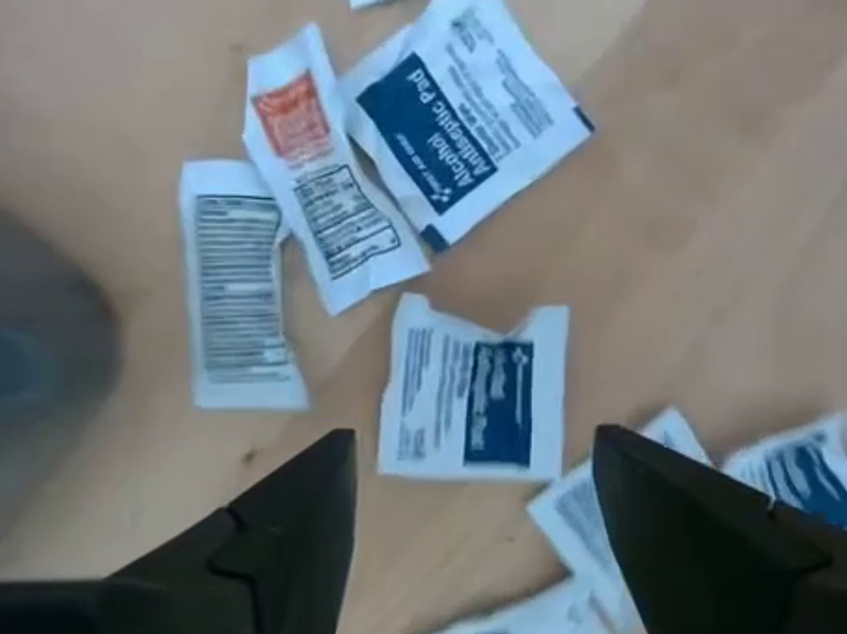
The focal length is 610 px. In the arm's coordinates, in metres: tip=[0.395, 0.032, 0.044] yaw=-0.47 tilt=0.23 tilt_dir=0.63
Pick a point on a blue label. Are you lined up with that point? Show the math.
Blue label: at (441, 155)
Going straight down, the gripper lands at: (435, 389)
Gap right in the picture ≈ 0.001 m
Gap up in the picture ≈ 0.059 m
Picture right, in the arm's axes = (cos(yaw), sin(yaw)) = (cos(-0.47), sin(-0.47)) = (0.892, -0.453)
Picture up, in the arm's axes = (-sin(yaw), cos(yaw)) = (0.453, 0.892)
Move = gap right × picture right + gap up × picture up = 0.001 × (0.892, -0.453) + 0.059 × (0.453, 0.892) = (0.028, 0.052) m
Goal = tip + move = (0.395, 0.032) + (0.028, 0.052) = (0.423, 0.084) m
Distance to move = √(0.028² + 0.052²) = 0.059 m
Lined up (within 0.02 m)? 0.059 ≥ 0.02, so no
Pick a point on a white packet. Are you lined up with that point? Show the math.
White packet: at (346, 222)
Going straight down, the gripper lands at: (435, 389)
Gap right in the picture ≈ -0.022 m
Gap up in the picture ≈ 0.043 m
Picture right, in the arm's axes = (cos(yaw), sin(yaw)) = (cos(-0.47), sin(-0.47)) = (0.892, -0.453)
Picture up, in the arm's axes = (-sin(yaw), cos(yaw)) = (0.453, 0.892)
Move = gap right × picture right + gap up × picture up = -0.022 × (0.892, -0.453) + 0.043 × (0.453, 0.892) = (0.000, 0.048) m
Goal = tip + move = (0.395, 0.032) + (0.000, 0.048) = (0.395, 0.080) m
Distance to move = √(0.000² + 0.048²) = 0.048 m
Lined up (within 0.02 m)? 0.048 ≥ 0.02, so no
